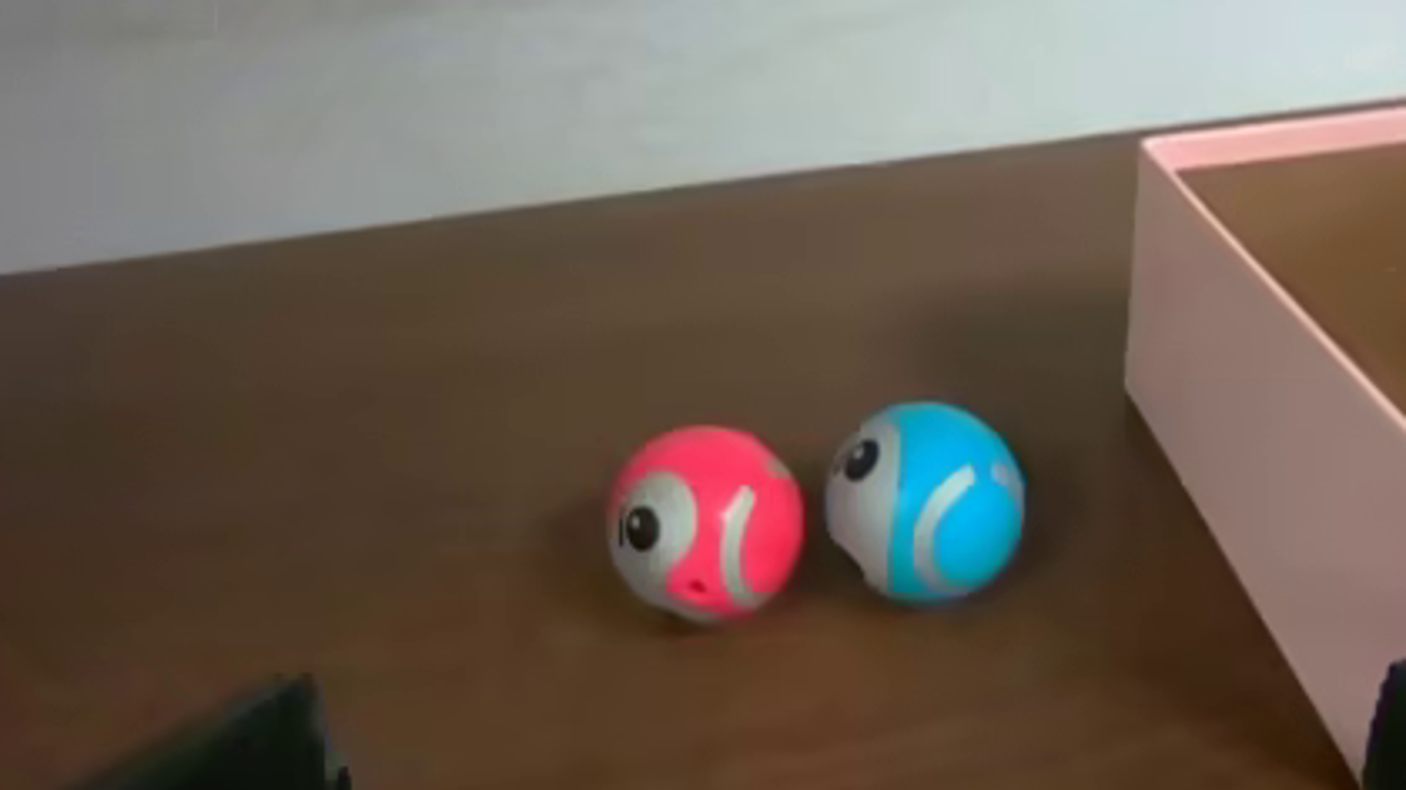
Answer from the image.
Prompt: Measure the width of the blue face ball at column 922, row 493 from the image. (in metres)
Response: My estimate is 0.056 metres.

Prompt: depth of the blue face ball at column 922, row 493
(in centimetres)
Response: Its depth is about 30.2 centimetres.

